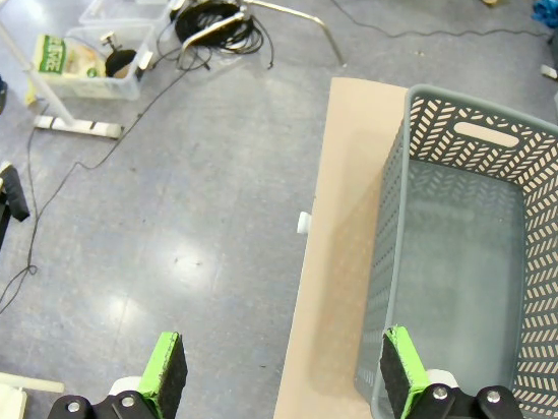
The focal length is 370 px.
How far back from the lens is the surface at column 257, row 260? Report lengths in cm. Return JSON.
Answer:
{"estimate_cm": 128.3}
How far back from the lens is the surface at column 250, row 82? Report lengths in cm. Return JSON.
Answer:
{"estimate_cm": 156.4}
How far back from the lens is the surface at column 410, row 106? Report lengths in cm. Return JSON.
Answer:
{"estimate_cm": 31.9}
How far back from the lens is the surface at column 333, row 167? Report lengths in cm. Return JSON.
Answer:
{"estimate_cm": 43.6}
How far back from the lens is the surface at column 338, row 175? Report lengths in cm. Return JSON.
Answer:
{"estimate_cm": 43.3}
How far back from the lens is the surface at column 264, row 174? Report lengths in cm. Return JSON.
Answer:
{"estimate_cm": 140.8}
